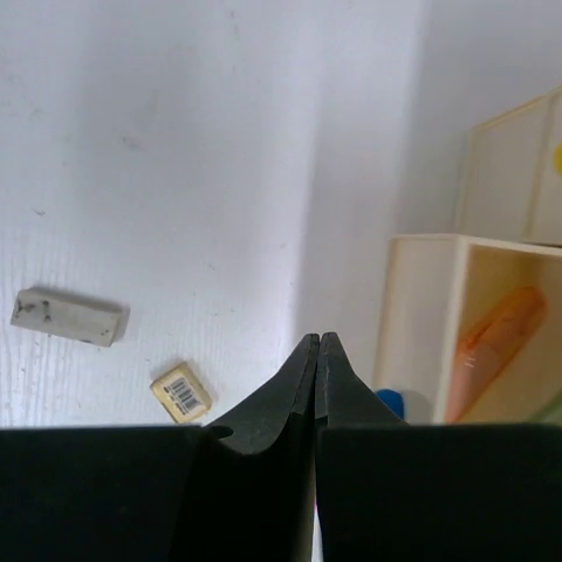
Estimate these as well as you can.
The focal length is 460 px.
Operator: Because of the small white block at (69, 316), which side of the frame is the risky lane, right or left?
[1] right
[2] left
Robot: [2]
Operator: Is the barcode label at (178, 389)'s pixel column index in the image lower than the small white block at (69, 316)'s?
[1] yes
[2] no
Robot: [2]
